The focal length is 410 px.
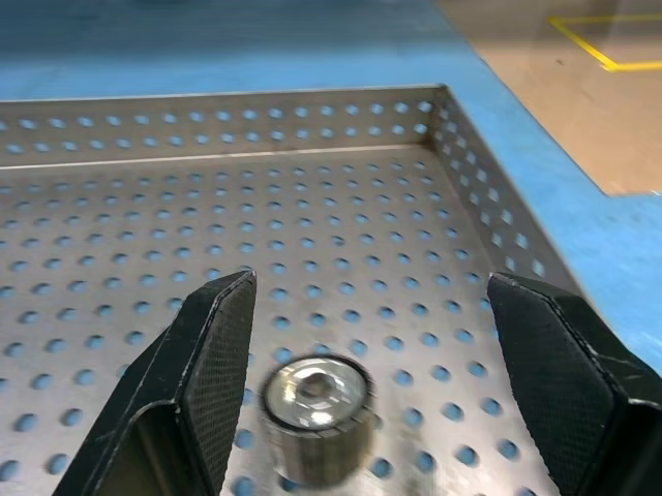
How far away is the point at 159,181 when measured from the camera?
9.05 inches

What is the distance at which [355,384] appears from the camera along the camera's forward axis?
0.400 ft

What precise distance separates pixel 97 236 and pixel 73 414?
9.1 cm

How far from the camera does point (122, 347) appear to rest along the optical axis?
16.0 centimetres

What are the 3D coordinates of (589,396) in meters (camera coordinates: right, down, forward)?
(0.041, 0.023, 0.063)

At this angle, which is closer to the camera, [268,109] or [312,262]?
[312,262]

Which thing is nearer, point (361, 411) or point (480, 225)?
point (361, 411)

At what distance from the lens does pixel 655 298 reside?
177 mm

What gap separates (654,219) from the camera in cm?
21.1

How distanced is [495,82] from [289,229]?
22.8cm

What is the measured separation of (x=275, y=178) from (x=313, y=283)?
3.13 inches

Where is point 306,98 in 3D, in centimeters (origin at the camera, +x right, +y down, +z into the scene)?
(-1.1, -8.7, 23.3)

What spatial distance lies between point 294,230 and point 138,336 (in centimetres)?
8.6

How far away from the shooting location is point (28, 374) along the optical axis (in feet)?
0.50

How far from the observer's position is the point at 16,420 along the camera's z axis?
0.460 ft

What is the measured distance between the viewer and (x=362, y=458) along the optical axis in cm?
12.4

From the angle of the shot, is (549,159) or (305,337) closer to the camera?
(305,337)

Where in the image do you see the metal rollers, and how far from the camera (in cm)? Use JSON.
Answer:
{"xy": [316, 406], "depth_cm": 11.6}
